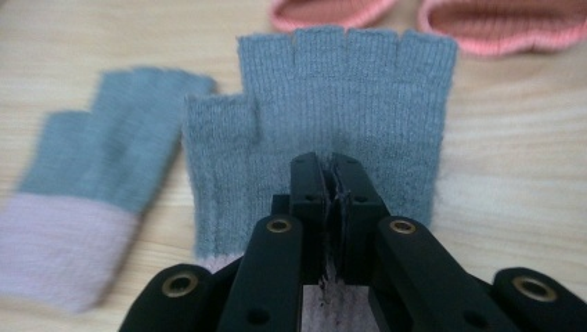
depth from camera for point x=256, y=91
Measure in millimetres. approximately 119 millimetres
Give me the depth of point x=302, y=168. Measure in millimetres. approximately 93 millimetres
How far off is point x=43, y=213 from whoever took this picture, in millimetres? approximately 163 millimetres
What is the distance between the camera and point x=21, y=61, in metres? approximately 0.251 metres
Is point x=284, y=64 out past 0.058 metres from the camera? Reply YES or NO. YES
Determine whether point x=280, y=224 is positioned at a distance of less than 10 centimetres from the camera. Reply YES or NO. YES
